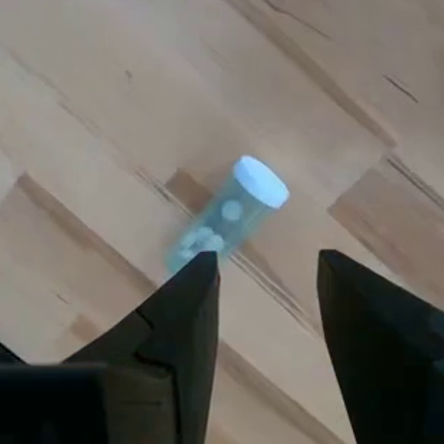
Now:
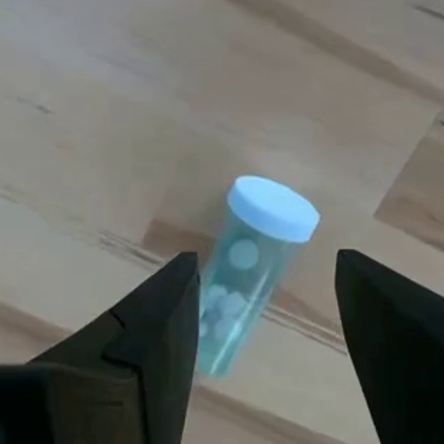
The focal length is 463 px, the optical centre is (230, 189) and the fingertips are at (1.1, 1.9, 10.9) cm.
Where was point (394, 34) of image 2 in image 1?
[370, 92]
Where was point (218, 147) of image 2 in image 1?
[234, 132]
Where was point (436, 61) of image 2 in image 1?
[392, 118]
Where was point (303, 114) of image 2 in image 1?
[296, 126]
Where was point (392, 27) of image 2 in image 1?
[369, 87]
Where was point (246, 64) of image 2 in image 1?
[270, 84]
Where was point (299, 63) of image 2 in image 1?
[304, 93]
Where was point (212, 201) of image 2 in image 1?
[220, 167]
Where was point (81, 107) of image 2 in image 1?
[155, 82]
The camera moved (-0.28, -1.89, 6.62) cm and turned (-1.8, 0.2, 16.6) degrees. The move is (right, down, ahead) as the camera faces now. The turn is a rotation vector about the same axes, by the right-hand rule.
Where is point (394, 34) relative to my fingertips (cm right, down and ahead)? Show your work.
In image 1: (370, 92)
Lens distortion: small
Without the rotation = (370, 92) rotated by (1.8, -0.2, -16.6) degrees = (334, 41)
Disparity in x = 334 - 394 = -60 px
Pixels from centre = 334 - 230 = 104 px
Depth = (focal length * move right - pixels from centre * move ahead) / disparity = (463 * (-0.28) - 104 * 6.62) / (-60) = (-129.64 - 688.48) / (-60) = -818.12 / (-60) = 13.6 cm
Right of the camera = (x - centre x) * depth / focal length = (394 - 230) * 13.6 / 463 = 4.8 cm
Down from the camera = (y - centre y) * depth / focal length = (34 - 189) * 13.6 / 463 = -4.6 cm
Offset = (right, down, depth) - fingertips = (4.8, -4.6, 13.6) - (1.1, 1.9, 10.9) = (3.7, -6.5, 2.7) cm
Would closing now pinch that exact spot? no
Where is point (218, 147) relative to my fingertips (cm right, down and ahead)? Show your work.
In image 1: (234, 132)
Lens distortion: small
Without the rotation = (234, 132) rotated by (1.8, -0.2, -16.6) degrees = (214, 119)
Disparity in y = 119 - 147 = -28 px
Pixels from centre = 119 - 189 = -70 px
Depth = (focal length * move down - pixels from centre * move ahead) / disparity = (463 * (-1.89) - (-70) * 6.62) / (-28) = (-875.07 - (-463.4)) / (-28) = -411.67 / (-28) = 14.7 cm
Right of the camera = (x - centre x) * depth / focal length = (218 - 230) * 14.7 / 463 = -0.4 cm
Down from the camera = (y - centre y) * depth / focal length = (147 - 189) * 14.7 / 463 = -1.3 cm
Offset = (right, down, depth) - fingertips = (-0.4, -1.3, 14.7) - (1.1, 1.9, 10.9) = (-1.5, -3.2, 3.8) cm
Would closing now pinch that exact spot? no
